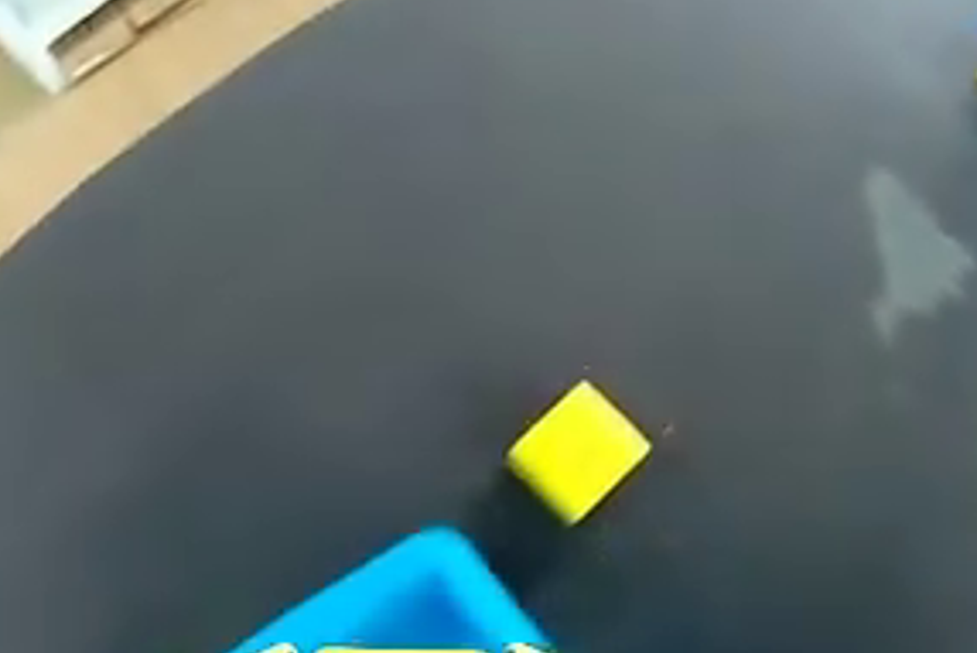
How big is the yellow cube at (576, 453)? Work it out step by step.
Physical size ~ 3.6 cm
Edges: (537, 493), (619, 410)
Size in the image = sqrt((619 - 537)**2 + (493 - 410)**2) = 117 px
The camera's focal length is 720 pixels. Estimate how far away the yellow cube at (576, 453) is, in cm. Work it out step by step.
Depth = focal length * physical size / size in the image = 720 * 3.6 / 117 = 22.2 cm
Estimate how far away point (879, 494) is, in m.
0.215
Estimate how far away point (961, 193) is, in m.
0.235
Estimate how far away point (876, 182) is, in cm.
24.3
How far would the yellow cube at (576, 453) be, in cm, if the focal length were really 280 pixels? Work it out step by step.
Depth = focal length * physical size / size in the image = 280 * 3.6 / 117 = 8.6 cm
